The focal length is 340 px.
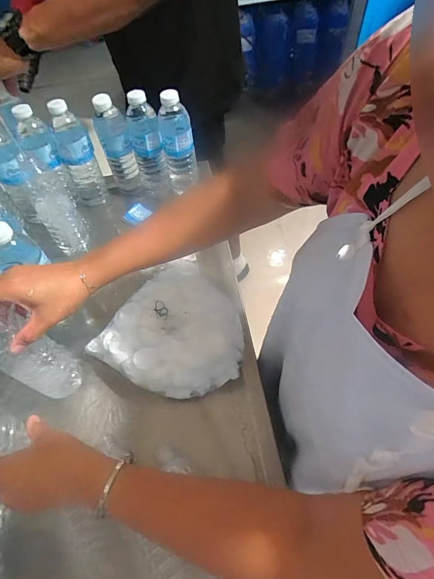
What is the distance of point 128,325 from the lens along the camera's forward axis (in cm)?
52.8

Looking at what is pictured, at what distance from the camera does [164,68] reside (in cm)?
94.2

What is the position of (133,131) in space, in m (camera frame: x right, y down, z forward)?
(-0.163, -0.307, 0.661)

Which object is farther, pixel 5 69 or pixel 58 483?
pixel 5 69

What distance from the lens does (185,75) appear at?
3.331ft

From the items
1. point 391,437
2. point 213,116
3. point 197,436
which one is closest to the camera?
point 391,437

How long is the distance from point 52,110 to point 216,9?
0.56 meters

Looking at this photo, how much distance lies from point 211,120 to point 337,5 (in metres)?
0.77

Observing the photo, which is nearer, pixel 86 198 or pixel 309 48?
pixel 86 198

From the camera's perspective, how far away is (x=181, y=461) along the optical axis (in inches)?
17.58

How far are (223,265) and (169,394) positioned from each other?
261 mm

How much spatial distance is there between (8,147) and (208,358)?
1.724 ft

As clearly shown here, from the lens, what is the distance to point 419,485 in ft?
0.72

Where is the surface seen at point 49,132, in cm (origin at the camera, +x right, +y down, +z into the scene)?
(-31.1, -29.2, 62.9)

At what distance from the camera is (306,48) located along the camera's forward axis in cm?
133.4

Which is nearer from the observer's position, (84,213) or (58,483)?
(58,483)

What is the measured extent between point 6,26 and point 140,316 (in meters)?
0.52

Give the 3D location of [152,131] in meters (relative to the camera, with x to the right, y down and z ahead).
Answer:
(-0.124, -0.301, 0.646)

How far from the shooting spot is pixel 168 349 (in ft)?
1.59

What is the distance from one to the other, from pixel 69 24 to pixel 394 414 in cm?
71.7

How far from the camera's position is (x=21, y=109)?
1.915 feet

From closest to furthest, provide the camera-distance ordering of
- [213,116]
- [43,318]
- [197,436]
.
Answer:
[43,318]
[197,436]
[213,116]

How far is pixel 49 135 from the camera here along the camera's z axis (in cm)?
63.0
